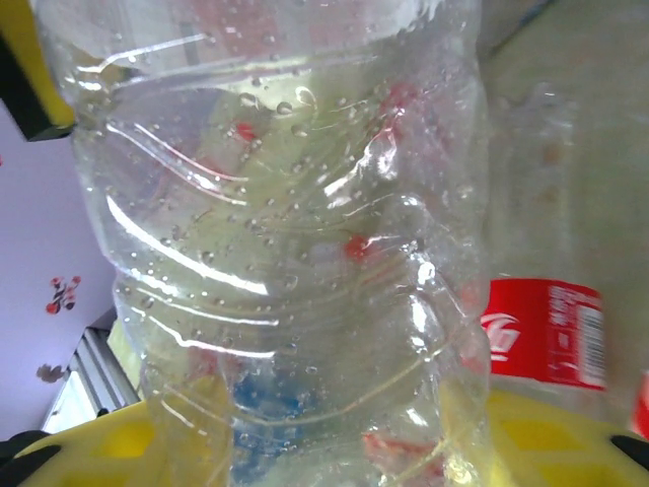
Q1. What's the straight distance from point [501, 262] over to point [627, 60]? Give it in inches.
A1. The estimated distance from point [627, 60] to point [501, 262] is 5.8 inches.

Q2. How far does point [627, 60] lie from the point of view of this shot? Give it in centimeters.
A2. Point [627, 60] is at a depth of 24.4 centimeters.

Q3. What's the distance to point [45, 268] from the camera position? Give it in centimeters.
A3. The camera sees point [45, 268] at a depth of 59.7 centimeters.

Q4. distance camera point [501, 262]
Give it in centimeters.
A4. Relative to the camera, point [501, 262] sits at a depth of 25.5 centimeters.

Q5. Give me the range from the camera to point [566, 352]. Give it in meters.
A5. Point [566, 352] appears at a camera distance of 0.170 meters.

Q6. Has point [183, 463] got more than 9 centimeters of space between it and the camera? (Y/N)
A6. N.

